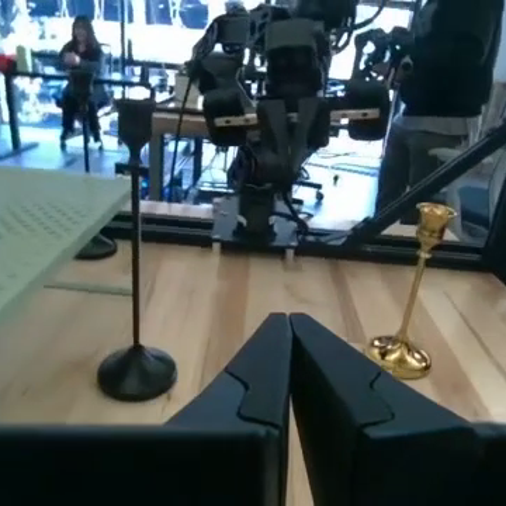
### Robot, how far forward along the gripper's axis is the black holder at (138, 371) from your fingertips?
245 millimeters

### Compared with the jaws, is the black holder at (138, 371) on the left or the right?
Left

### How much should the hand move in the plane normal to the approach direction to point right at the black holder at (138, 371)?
Left by 109 millimeters; down by 176 millimeters

